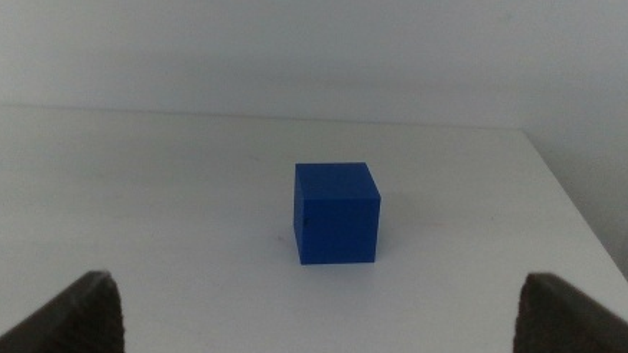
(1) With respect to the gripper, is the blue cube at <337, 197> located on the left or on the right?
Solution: Right
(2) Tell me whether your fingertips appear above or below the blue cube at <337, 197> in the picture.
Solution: Below
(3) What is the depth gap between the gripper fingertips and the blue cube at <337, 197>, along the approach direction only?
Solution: 0.274m
